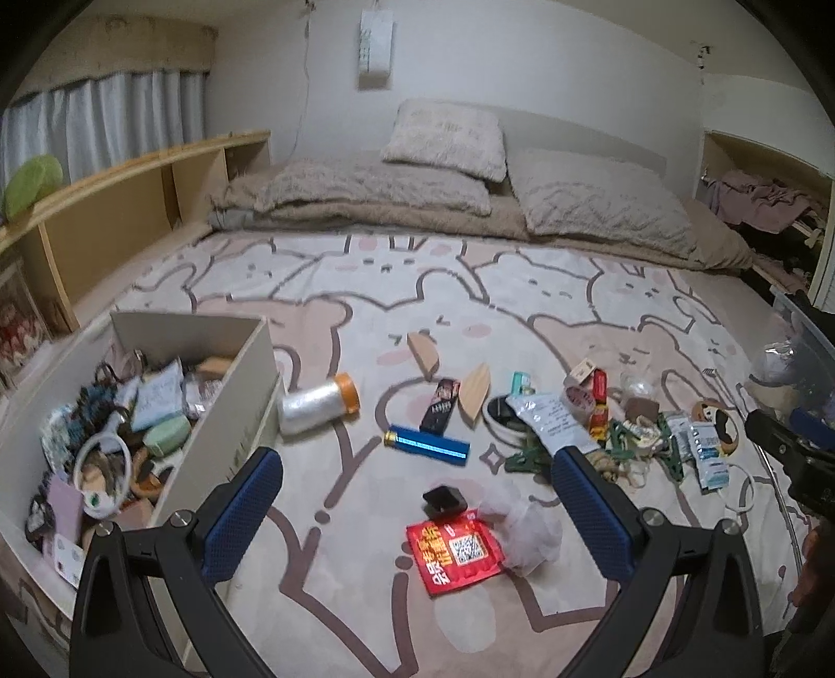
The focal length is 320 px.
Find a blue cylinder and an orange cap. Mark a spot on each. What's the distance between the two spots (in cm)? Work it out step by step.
Blue cylinder: pixel (427, 444), depth ~ 30.2 cm
Orange cap: pixel (348, 394), depth ~ 32.5 cm
Offset across the image ~ 9.2 cm
Depth offset = 32.5 - 30.2 = 2.3 cm
Total distance = sqrt(offset across the image**2 + depth offset**2) = sqrt(9.2**2 + 2.3**2) = 9.5 cm
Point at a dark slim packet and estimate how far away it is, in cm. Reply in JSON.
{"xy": [441, 404], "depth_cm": 34.3}
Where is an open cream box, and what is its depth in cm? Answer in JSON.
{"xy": [246, 397], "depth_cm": 24.6}
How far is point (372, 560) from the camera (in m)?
0.22
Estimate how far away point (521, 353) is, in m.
0.43
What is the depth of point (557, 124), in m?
0.92
